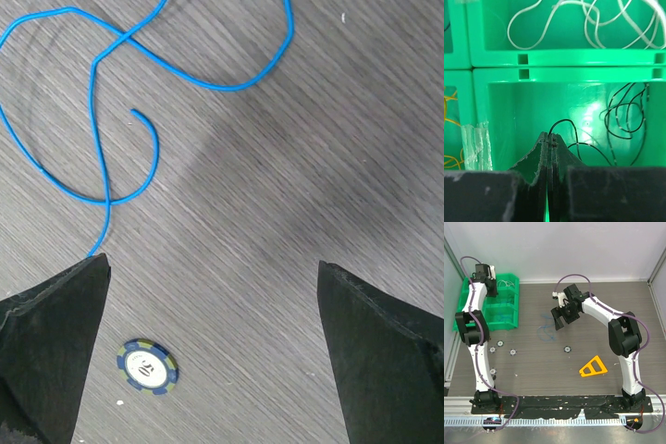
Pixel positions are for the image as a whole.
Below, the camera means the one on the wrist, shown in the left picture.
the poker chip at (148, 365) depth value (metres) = 0.24
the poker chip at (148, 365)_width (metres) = 0.04
